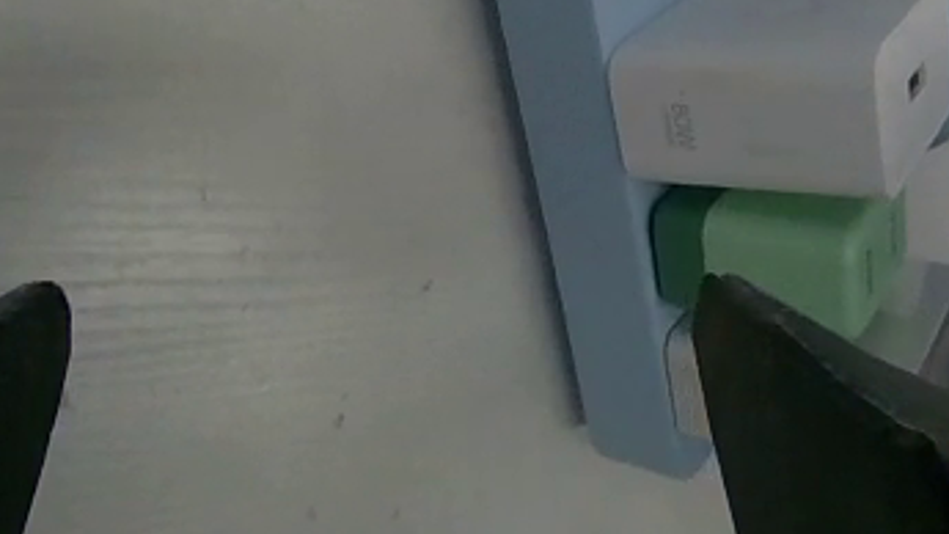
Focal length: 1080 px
[request] Side offset from my fingertips to the white plug near column 774, row 89? In cm, please. Reply in plain English.
[reply] Looks like 7.2 cm to the right.
[request] What's the approach distance from the fingertips to the white plug near column 774, row 89? In cm, please. Reply in plain English.
[reply] Estimated 5.9 cm.
